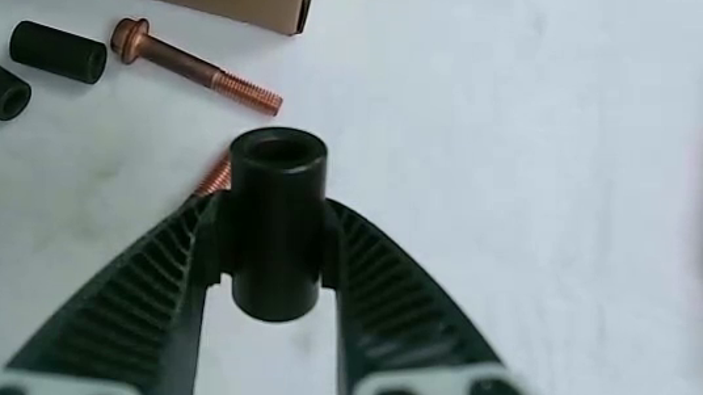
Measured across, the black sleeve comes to 0.020 m.
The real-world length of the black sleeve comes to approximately 0.044 m.
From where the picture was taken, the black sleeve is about 0.121 m away.
